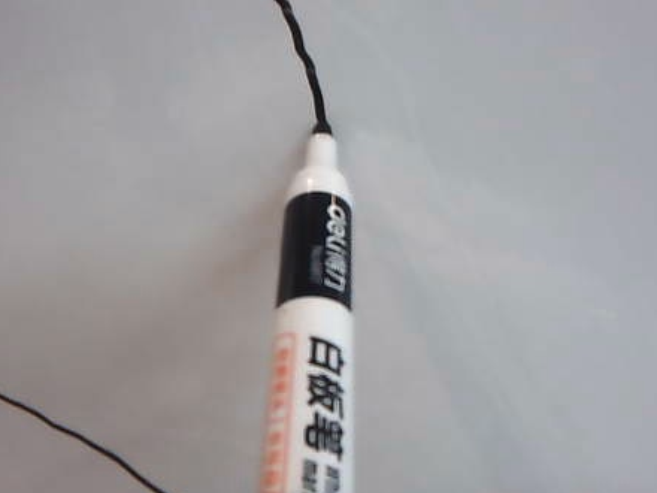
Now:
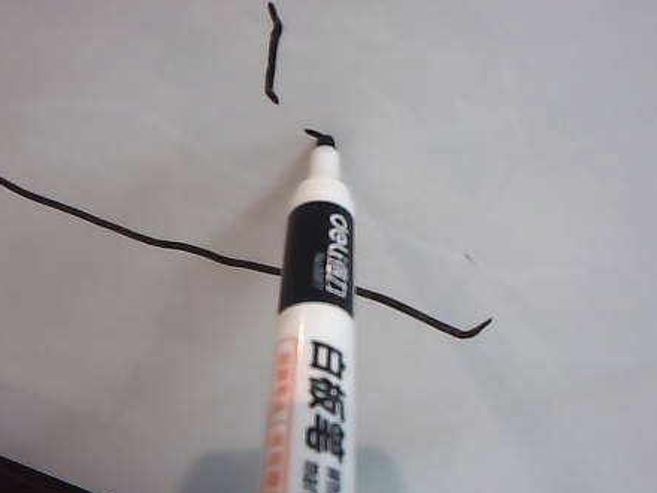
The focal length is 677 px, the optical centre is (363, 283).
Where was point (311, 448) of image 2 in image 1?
moved
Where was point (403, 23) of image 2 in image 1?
[513, 445]
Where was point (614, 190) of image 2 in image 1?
out of view
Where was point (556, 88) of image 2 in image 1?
out of view
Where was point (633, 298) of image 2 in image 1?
out of view
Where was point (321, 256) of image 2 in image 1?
moved
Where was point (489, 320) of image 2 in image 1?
out of view
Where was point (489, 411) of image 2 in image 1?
out of view
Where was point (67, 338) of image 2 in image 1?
out of view
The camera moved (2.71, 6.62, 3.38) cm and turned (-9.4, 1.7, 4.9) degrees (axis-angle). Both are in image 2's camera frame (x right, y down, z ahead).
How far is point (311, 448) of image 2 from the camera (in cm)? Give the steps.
Match in image 1: it moved, so can't triangulate
Estimated depth ≈ 10.1 cm
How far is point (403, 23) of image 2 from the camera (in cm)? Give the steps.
Match in image 1: (513, 445)
Lens distortion: small
Corrected for the turn = (513, 445) rotated by (9.4, -1.7, -4.9) degrees = (497, 318)
Parallax in y = 318 − 23 = 295 px
Pixels from centre = 318 − 283 = 35 px
Depth = (focal length × move down − pixels from centre × move ahead) / parallax = (677 × 6.62 − 35 × 3.38) / 295 = (4481.74 − 118.3) / 295 = 4363.44 / 295 = 14.8 cm
